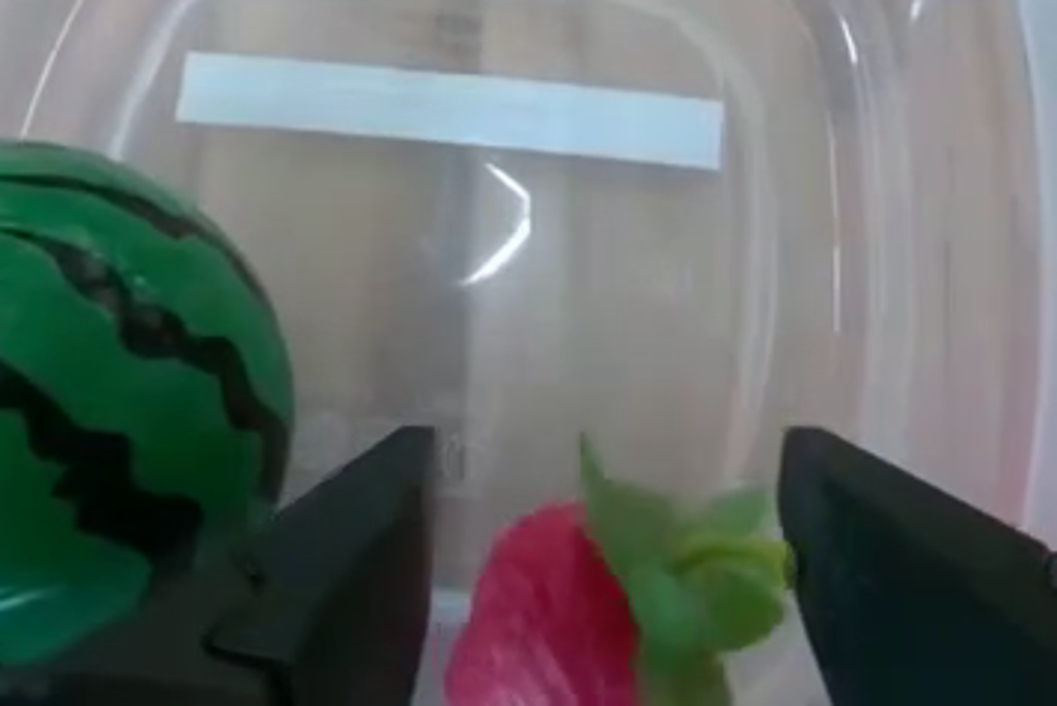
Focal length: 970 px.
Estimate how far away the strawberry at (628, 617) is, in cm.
11.6
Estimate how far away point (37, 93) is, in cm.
15.5
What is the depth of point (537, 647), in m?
0.11
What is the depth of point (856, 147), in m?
0.16
